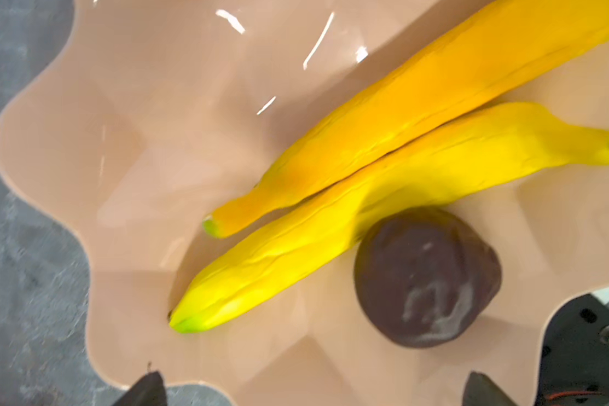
### If the photo were mistakenly rotated 180 degrees and then flipped top-to-bottom, which side of centre would the peach wavy-edged plate at <180, 39> be on, right or left?
right

### Tapping the peach wavy-edged plate at <180, 39> on its left edge sends it which way, toward the centre or away from the centre of the image?
toward the centre

### If you had to point to where the dark brown-purple fruit at <426, 278> isn't, would you point right or left of centre?
left

### Would at least one of these be false in the camera view: 'the dark brown-purple fruit at <426, 278> is right of the gripper', 'the gripper is left of the dark brown-purple fruit at <426, 278>'?
no

